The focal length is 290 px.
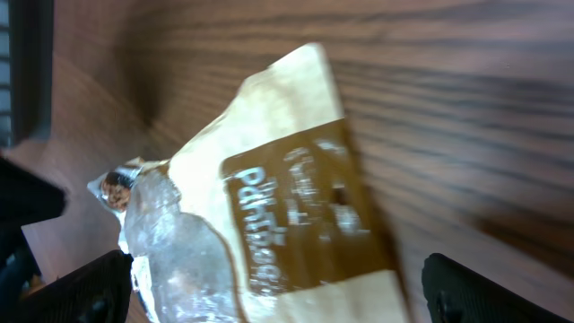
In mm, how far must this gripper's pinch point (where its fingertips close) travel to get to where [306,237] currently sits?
40

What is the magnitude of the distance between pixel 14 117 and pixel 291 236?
46.7 centimetres

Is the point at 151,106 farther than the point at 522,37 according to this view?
Yes

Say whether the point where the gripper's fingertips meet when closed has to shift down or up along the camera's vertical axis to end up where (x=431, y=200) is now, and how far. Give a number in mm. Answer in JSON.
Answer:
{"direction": "up", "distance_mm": 19}

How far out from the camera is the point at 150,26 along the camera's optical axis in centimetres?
24.1

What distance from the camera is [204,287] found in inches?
6.47

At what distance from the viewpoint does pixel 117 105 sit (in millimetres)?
290

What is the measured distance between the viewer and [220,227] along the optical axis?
154 millimetres

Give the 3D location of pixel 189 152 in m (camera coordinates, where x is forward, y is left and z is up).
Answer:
(0.169, 0.055, 0.005)

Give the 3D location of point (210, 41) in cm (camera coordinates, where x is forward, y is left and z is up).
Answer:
(19.4, 5.0, 7.9)

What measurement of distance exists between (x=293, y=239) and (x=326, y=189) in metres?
0.03

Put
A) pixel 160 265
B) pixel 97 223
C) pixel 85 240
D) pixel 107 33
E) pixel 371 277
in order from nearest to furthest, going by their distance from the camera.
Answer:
pixel 371 277, pixel 160 265, pixel 107 33, pixel 97 223, pixel 85 240

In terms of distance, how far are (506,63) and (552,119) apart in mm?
23

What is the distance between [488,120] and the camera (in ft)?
0.34

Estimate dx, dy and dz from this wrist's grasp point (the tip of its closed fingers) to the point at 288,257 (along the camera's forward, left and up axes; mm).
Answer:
(40, -2, -11)

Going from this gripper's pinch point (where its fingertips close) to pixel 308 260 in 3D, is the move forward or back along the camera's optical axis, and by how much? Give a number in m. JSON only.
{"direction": "forward", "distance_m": 0.038}

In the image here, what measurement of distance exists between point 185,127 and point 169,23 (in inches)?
3.22

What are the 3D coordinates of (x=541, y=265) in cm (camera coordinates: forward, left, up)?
(9.7, -8.6, -3.5)

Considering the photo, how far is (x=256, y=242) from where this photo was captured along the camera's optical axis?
0.14m

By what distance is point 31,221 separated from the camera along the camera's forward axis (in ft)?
0.65

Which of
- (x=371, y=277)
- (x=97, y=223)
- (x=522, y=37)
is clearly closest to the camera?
(x=522, y=37)

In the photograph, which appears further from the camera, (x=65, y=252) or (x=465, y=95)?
(x=65, y=252)

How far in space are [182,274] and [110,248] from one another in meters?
0.21

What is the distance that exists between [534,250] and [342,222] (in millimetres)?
68

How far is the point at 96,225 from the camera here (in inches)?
13.86

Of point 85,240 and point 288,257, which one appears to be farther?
point 85,240

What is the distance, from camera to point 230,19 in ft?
0.59
